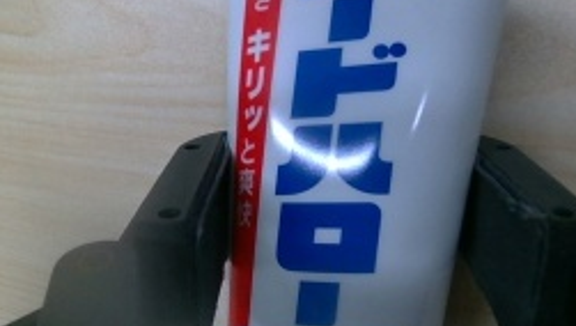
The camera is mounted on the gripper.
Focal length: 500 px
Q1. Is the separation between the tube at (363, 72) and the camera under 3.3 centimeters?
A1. No

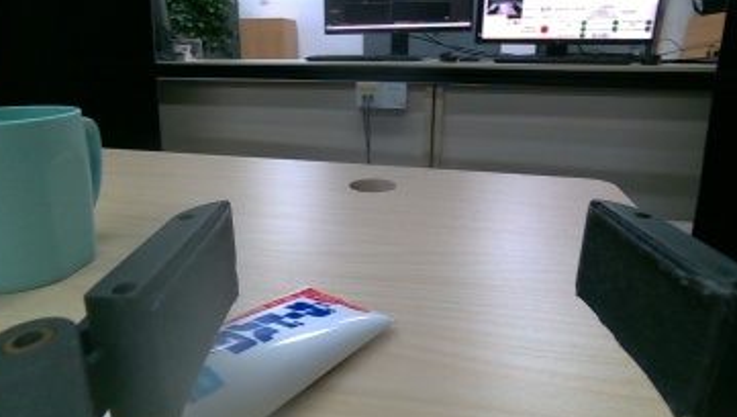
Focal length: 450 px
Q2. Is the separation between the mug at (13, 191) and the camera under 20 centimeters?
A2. No

